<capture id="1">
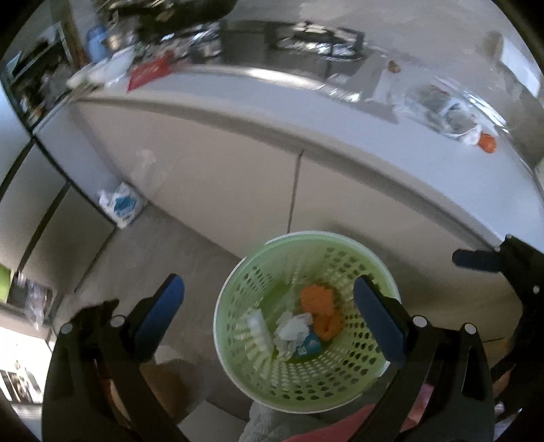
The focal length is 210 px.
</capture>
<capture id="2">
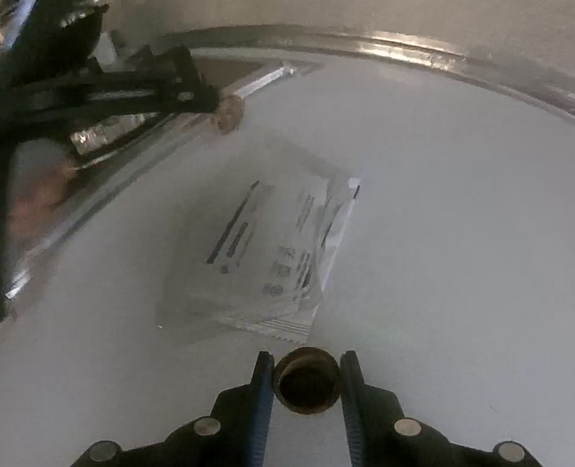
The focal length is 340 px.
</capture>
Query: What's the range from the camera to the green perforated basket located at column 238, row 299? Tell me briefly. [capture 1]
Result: About 31.1 cm from the camera.
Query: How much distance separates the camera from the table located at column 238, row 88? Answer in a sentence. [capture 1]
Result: Its depth is about 23.8 cm.
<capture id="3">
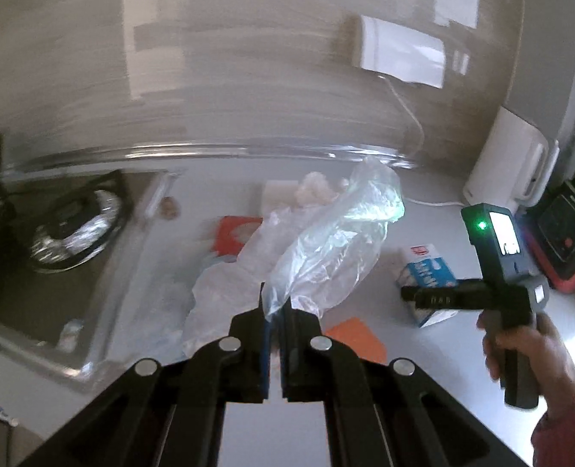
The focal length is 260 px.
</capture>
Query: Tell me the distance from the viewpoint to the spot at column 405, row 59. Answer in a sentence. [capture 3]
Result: I'd estimate 37.8 cm.
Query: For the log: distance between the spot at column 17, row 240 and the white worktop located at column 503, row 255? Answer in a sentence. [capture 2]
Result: I get 26.6 cm.
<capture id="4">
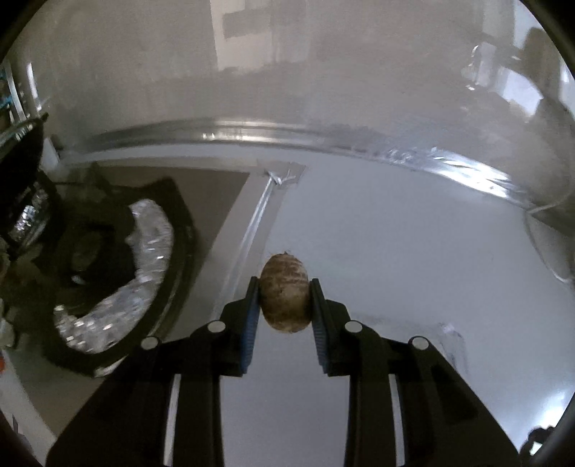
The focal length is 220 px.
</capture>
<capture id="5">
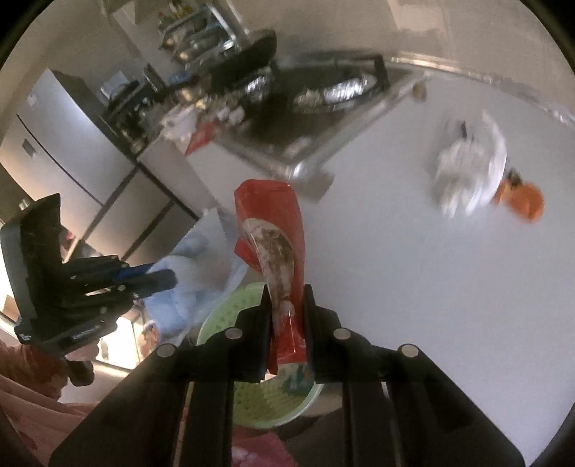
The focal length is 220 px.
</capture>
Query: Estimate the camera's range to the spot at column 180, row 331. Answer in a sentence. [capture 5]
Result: That's 18.2 cm.
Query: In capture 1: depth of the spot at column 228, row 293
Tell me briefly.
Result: 26.9 cm, roughly.
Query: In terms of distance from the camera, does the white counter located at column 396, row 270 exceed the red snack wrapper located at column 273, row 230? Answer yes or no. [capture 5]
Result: yes
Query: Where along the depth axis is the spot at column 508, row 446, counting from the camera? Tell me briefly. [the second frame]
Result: Maybe 5.5 cm.
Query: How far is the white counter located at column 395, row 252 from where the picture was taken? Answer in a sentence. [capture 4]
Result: Its depth is about 18.4 cm.
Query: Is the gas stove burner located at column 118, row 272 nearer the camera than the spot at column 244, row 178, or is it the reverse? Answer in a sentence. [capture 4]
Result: That's the gas stove burner located at column 118, row 272.
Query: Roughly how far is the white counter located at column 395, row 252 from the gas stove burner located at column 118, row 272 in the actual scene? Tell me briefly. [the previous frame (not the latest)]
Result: roughly 23.8 cm
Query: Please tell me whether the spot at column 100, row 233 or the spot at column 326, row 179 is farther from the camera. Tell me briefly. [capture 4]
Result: Looks like the spot at column 326, row 179.
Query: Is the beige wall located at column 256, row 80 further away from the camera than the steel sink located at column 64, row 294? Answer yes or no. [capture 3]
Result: yes
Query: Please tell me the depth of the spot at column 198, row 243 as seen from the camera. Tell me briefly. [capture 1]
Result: About 102.1 cm.
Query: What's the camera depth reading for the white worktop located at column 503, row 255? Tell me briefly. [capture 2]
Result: 15.7 cm.
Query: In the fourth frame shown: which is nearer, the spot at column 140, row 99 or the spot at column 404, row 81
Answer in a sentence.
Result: Pretty sure it's the spot at column 404, row 81.
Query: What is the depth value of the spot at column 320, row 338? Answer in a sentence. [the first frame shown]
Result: It's roughly 41.3 cm from the lens.
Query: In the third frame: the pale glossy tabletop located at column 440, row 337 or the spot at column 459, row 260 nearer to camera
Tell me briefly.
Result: The pale glossy tabletop located at column 440, row 337.
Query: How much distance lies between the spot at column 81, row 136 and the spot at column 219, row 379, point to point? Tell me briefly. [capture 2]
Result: Roughly 32.7 cm.
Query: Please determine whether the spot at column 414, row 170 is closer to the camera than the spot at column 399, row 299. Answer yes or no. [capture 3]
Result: no
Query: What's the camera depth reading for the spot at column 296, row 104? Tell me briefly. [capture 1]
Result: 21.5 cm.
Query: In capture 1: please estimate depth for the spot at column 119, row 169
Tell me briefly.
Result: Roughly 97.0 cm.
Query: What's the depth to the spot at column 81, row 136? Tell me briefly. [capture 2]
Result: Looks like 32.8 cm.
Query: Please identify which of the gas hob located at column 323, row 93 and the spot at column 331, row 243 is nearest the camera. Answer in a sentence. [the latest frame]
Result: The spot at column 331, row 243 is nearer.
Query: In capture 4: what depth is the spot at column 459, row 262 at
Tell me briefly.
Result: Around 17.3 cm.
